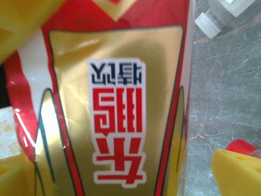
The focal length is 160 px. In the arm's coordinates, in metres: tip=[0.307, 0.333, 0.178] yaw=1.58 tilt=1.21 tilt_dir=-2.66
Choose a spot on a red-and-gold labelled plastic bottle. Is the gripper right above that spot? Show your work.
Red-and-gold labelled plastic bottle: at (118, 102)
Where the gripper would land: (239, 172)
Gap right in the picture ≈ 0.034 m (measured in the arm's xy plane; from this camera angle, the point appears left of the landing spot)
Gap up in the picture ≈ 0.011 m
Picture right, in the arm's axes = (cos(yaw), sin(yaw)) = (cos(1.58), sin(1.58)) = (-0.009, 1.000)
Picture up, in the arm's axes = (-sin(yaw), cos(yaw)) = (-1.000, -0.009)
Move = gap right * picture right + gap up * picture up = 0.034 * (-0.009, 1.000) + 0.011 * (-1.000, -0.009) = (-0.011, 0.034) m
Goal = tip + move = (0.307, 0.333) + (-0.011, 0.034) = (0.296, 0.367) m
Distance to move = sqrt((-0.011)^2 + 0.034^2) = 0.036 m
Lined up (within 0.02 m)? 0.036 >= 0.02, so no
